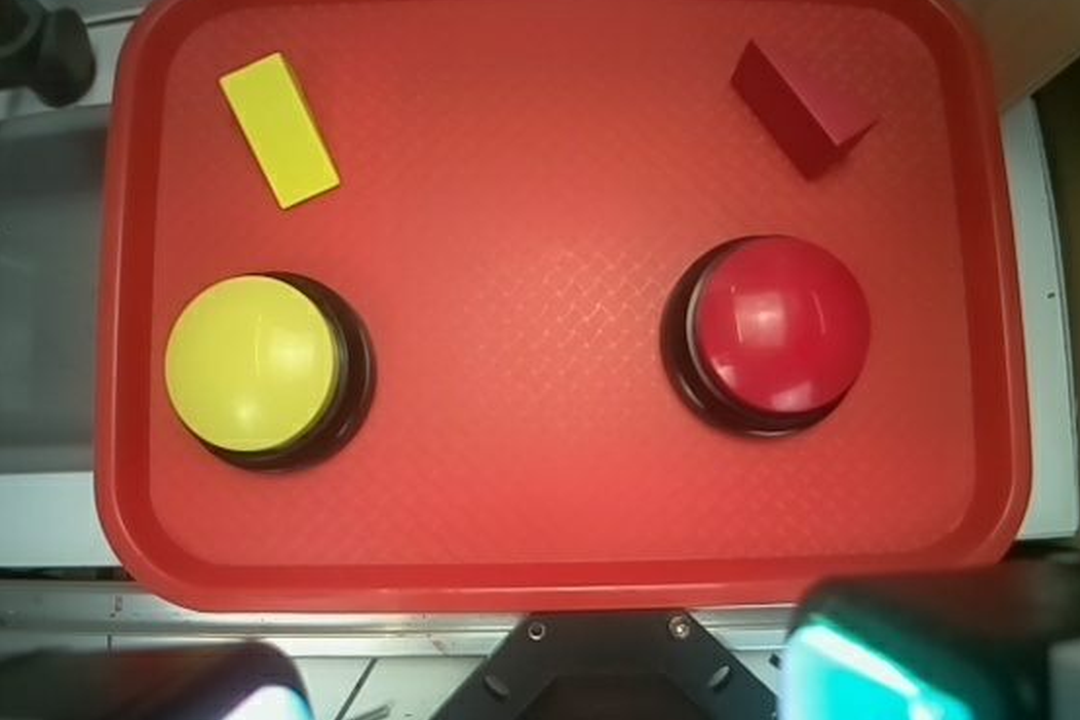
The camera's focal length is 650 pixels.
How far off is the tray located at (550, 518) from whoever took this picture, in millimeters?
283 millimeters

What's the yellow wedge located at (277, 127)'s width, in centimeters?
3.2 centimeters

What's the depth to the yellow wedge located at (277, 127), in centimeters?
28.6 centimeters

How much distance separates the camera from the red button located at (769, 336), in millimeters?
254 millimeters

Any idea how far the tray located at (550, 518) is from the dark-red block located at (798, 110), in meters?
0.209 meters

